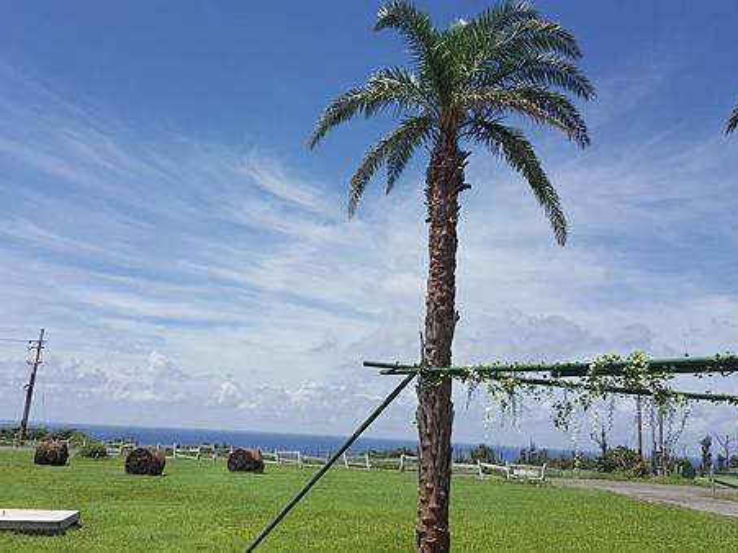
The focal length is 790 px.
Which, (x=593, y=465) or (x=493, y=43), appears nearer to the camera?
(x=493, y=43)

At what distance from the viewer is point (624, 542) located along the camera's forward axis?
1783 centimetres

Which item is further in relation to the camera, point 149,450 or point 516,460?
point 516,460

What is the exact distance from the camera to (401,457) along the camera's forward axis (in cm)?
4459

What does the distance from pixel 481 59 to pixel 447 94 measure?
3.21 feet

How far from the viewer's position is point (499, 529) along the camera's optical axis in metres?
19.0

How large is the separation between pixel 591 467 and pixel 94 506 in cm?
3610

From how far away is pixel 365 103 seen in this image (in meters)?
15.5

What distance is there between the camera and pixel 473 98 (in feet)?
45.0

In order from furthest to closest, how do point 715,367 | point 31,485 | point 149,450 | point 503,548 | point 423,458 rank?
point 149,450, point 31,485, point 503,548, point 423,458, point 715,367

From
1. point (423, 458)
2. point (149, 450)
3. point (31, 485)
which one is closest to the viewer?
point (423, 458)

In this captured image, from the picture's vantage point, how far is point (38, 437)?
209ft

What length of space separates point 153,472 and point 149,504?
11154mm

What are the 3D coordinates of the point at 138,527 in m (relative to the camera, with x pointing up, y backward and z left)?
(-5.46, -17.20, 5.01)

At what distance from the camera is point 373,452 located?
52979 mm

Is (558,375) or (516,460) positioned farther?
(516,460)

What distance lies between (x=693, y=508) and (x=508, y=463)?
52.7 ft

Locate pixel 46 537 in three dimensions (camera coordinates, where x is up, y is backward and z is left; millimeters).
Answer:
(-5009, -15169, 6188)

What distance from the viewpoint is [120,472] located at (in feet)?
110

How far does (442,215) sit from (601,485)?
27399mm

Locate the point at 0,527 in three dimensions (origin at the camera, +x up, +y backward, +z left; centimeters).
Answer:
(-491, -1544, 720)

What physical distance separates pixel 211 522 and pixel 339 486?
12072 mm

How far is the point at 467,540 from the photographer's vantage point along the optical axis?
16.9 meters
